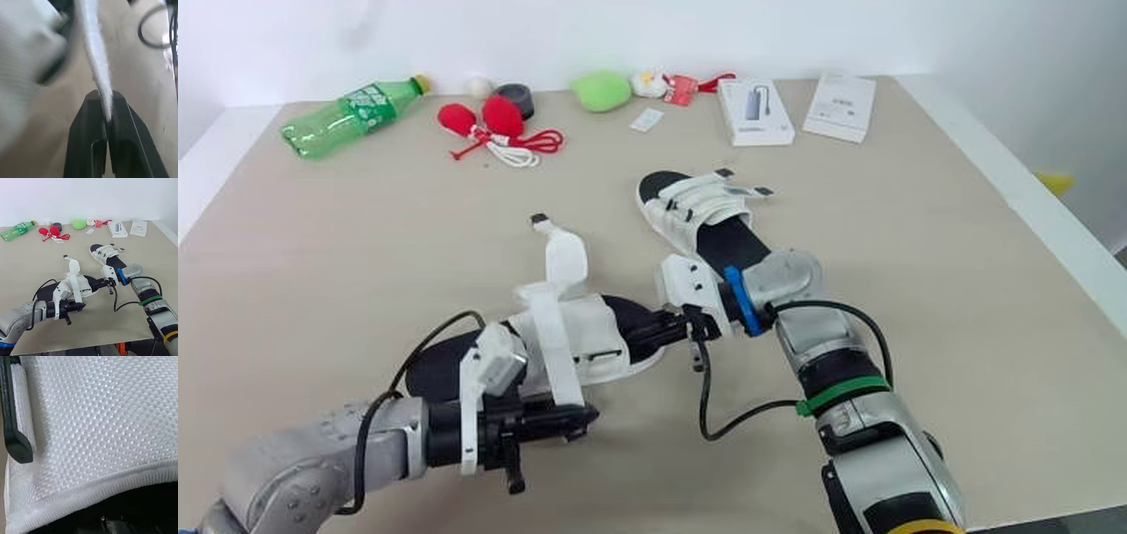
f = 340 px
What depth does the camera see the point at (75, 447) at in centimetres? No need to be exact. Return JSON. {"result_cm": 9}
Estimate how far from the lens the point at (121, 384) is. Give it in centimetres. No need to be exact. Return JSON. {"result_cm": 10}
distance camera the point at (52, 466)
Give it in centimetres. No need to be exact. Return JSON. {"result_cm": 9}
camera to the point at (146, 410) distance pls
Give it in centimetres. No need to be exact. Return JSON. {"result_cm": 10}
Depth of the point at (166, 429) from the viewer in centimetres? No need to be exact. Return JSON. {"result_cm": 10}
How much distance separates the camera from the point at (115, 371) in centimetres? No need to be exact. Return JSON. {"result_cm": 10}
In this picture, how far from the camera is the point at (32, 512) in centimetres? No need to be exact. Return JSON. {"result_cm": 9}
